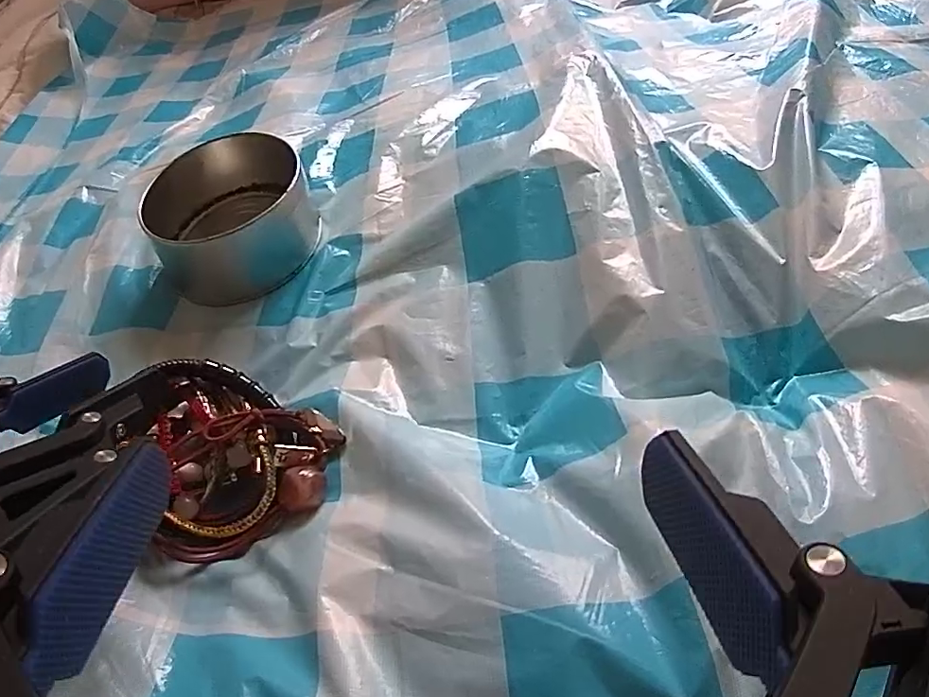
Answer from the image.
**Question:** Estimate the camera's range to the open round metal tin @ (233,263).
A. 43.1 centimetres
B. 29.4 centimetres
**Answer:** B

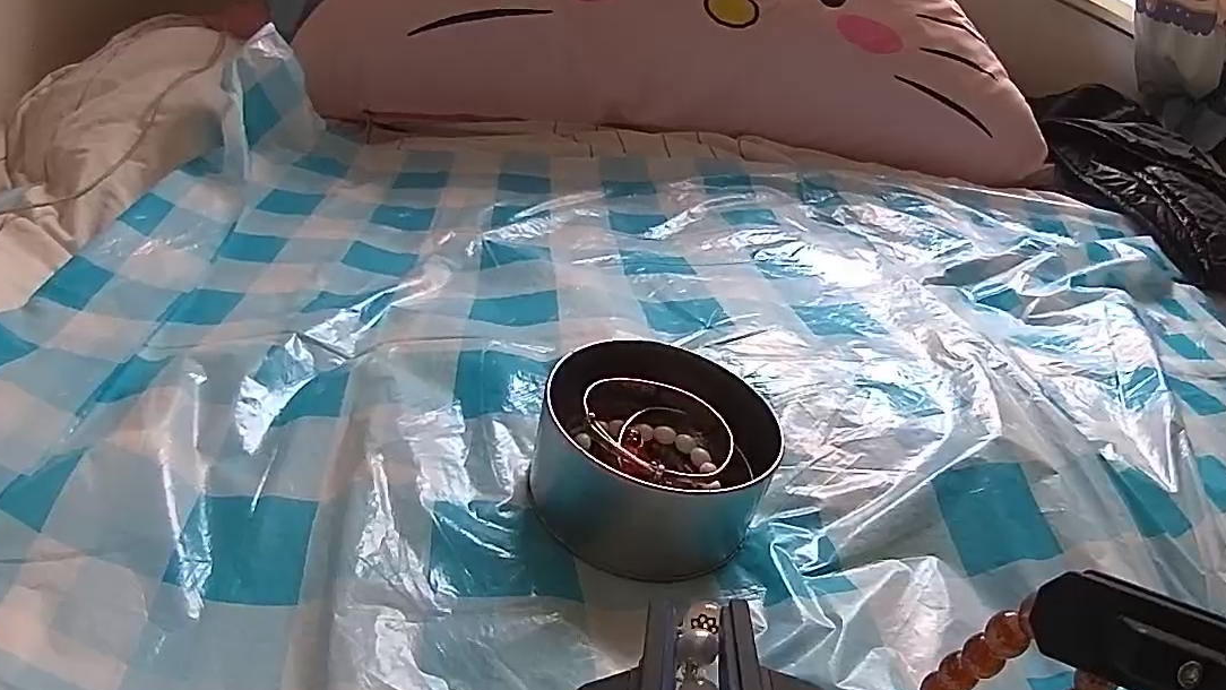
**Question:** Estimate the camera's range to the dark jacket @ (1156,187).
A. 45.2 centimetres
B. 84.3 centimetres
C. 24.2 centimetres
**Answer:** B

